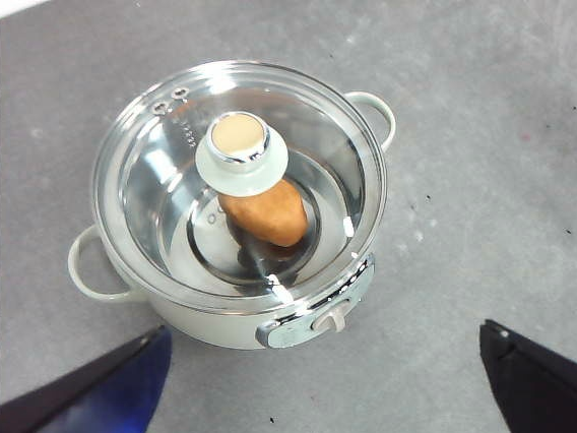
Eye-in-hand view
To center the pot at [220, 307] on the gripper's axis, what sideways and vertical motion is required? 7.9 centimetres to the left, 9.3 centimetres down.
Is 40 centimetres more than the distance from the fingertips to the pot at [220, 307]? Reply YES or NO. YES.
